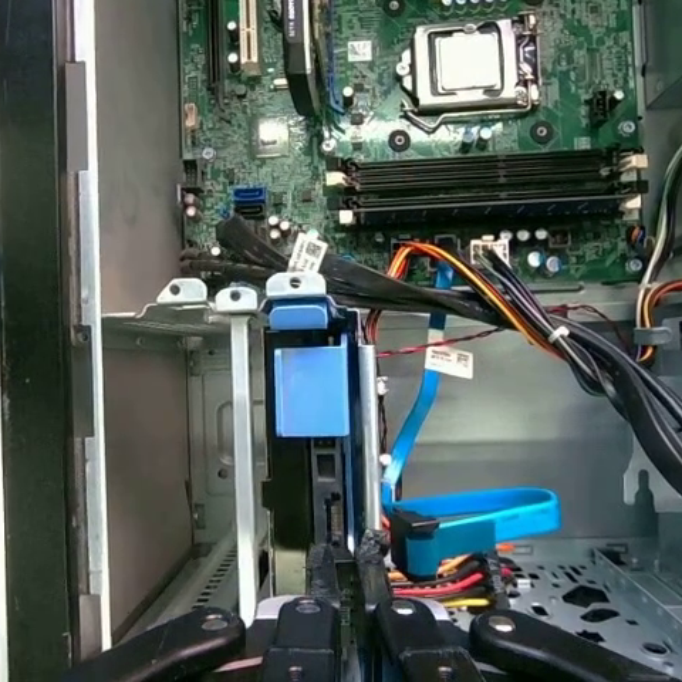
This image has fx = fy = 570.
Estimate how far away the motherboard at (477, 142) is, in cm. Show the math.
Actual size ≈ 24.4 cm
Edges: (182, 142), (641, 142)
Apparent size = 641 − 182 = 459 px
Depth = focal length × actual size / apparent size = 570 × 24.4 / 459 = 30.3 cm
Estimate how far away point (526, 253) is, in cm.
29.3
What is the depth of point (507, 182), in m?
0.288
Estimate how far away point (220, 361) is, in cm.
32.4
